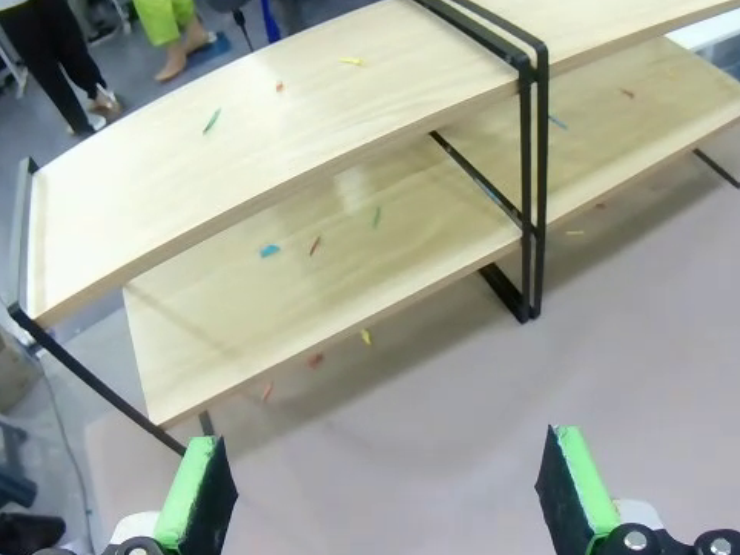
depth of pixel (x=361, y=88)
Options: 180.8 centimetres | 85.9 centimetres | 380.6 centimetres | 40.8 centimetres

40.8 centimetres

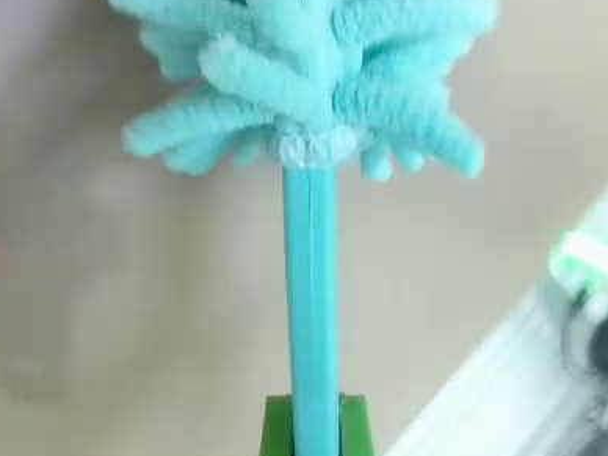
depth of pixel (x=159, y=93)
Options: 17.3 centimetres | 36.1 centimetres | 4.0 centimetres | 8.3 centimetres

17.3 centimetres

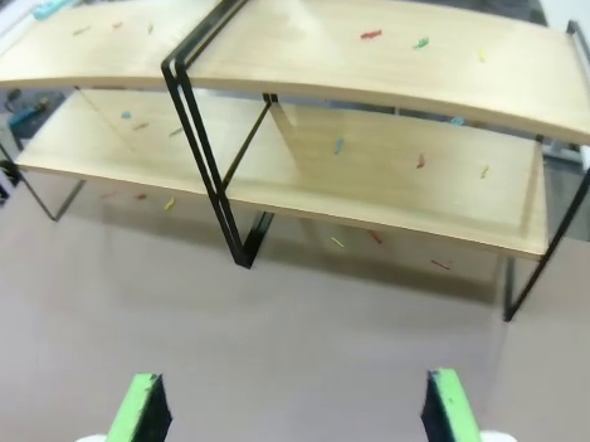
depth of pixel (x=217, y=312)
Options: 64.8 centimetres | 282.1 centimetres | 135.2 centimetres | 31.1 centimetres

64.8 centimetres

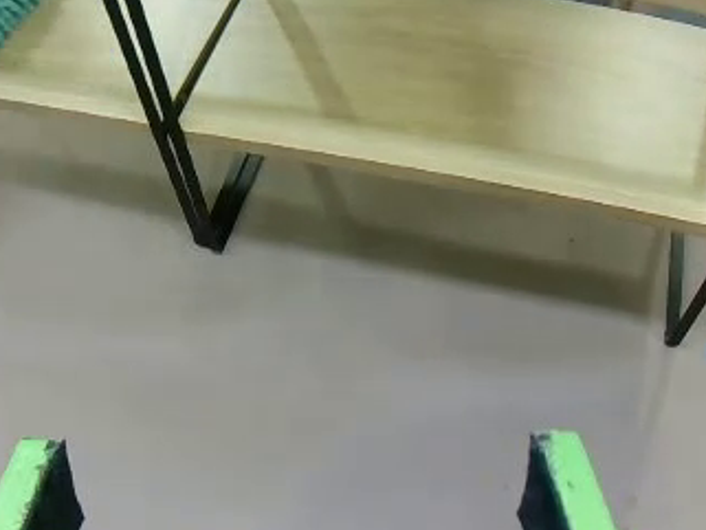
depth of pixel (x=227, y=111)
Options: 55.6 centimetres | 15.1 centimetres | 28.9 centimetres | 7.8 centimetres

55.6 centimetres

